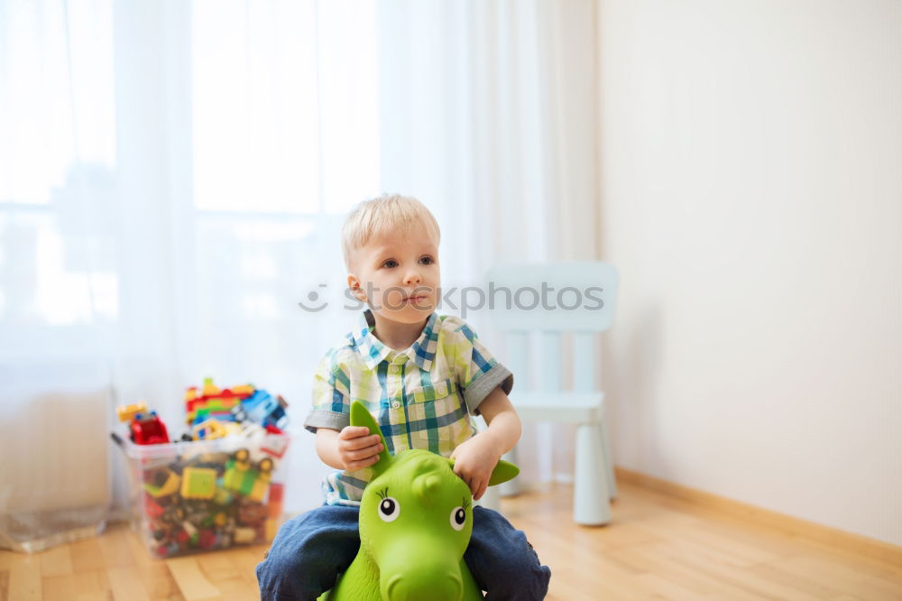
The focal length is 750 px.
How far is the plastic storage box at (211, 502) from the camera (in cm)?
160.6
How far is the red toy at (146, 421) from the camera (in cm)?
162.5
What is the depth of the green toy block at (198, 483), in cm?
158.7
